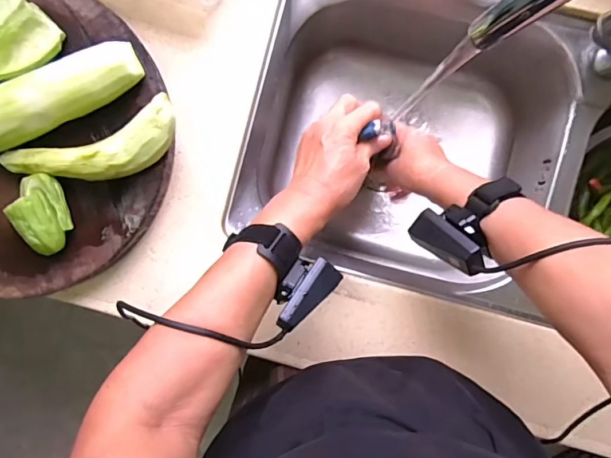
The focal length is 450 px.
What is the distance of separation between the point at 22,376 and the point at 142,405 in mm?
1388

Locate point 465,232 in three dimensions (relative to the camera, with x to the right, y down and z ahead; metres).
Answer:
(0.138, 0.003, 0.399)

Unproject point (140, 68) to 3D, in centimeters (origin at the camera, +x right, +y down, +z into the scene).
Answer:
(-18.3, -17.8, 48.3)

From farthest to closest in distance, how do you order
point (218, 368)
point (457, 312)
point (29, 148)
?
1. point (457, 312)
2. point (29, 148)
3. point (218, 368)

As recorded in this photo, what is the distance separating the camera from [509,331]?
550 mm

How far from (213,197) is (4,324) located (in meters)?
1.197

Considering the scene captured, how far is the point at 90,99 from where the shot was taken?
46.4cm

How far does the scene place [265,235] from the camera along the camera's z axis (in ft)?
1.233

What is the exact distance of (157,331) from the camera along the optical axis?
0.325 m

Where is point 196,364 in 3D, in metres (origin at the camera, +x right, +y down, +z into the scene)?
(-0.081, 0.101, 0.324)

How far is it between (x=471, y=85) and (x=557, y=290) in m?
0.476

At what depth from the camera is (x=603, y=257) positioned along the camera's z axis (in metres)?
0.322

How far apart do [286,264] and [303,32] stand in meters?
0.369

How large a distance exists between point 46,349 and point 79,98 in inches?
48.33

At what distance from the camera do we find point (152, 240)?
54.8 centimetres

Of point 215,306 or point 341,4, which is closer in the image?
point 215,306

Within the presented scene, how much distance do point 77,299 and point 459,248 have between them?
1.464 feet

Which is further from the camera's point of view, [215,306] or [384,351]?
[384,351]

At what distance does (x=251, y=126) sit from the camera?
1.824ft

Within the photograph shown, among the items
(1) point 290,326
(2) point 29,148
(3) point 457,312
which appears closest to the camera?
(1) point 290,326

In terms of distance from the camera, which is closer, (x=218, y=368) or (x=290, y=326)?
(x=218, y=368)

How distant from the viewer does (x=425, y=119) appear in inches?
29.37

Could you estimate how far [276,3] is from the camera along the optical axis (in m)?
0.551
